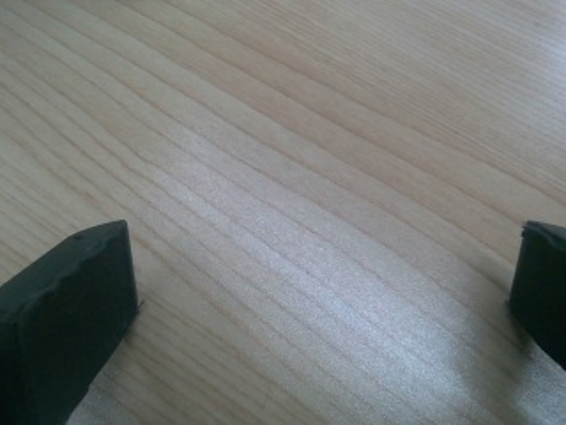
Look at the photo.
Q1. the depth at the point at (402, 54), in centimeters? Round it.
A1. Looks like 13 cm.

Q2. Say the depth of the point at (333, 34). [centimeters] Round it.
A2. Somewhere near 14 cm.

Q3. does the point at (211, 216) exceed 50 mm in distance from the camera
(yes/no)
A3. yes

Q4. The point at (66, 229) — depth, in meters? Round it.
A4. 0.11 m.

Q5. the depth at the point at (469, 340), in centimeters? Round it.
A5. 9 cm from the camera.

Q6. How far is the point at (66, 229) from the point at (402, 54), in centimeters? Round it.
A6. ~12 cm

